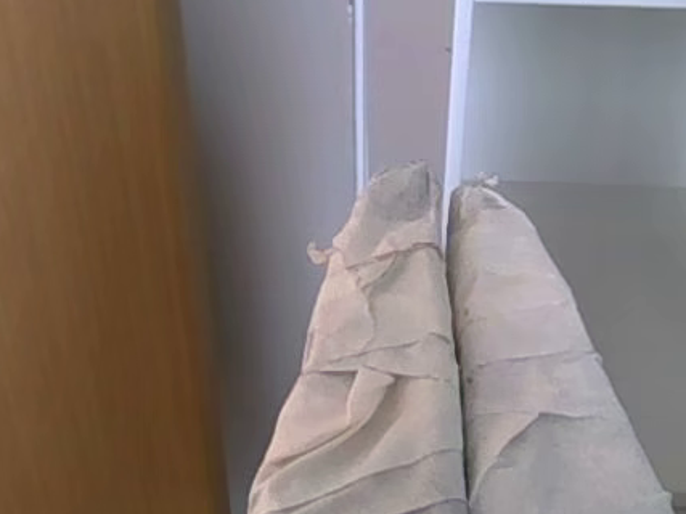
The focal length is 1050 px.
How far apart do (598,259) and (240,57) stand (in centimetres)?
67.5

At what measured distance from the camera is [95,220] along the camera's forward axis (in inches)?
16.46

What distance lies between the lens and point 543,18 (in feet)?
3.545

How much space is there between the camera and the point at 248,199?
575 millimetres

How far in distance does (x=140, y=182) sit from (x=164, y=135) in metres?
0.023

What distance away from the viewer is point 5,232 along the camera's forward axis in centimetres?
42.0

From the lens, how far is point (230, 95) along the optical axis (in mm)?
535

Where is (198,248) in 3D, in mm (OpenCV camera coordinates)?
(-61, -4, 446)

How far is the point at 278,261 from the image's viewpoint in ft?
1.974

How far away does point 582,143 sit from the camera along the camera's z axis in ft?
3.910

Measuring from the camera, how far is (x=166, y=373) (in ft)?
1.537

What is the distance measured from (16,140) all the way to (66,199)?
31 mm

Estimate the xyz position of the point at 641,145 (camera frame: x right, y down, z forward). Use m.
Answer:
(0.335, -0.125, 1.188)

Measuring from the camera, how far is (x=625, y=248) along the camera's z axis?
1.125 metres

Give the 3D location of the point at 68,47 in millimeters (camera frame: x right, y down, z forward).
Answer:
(-97, -74, 372)
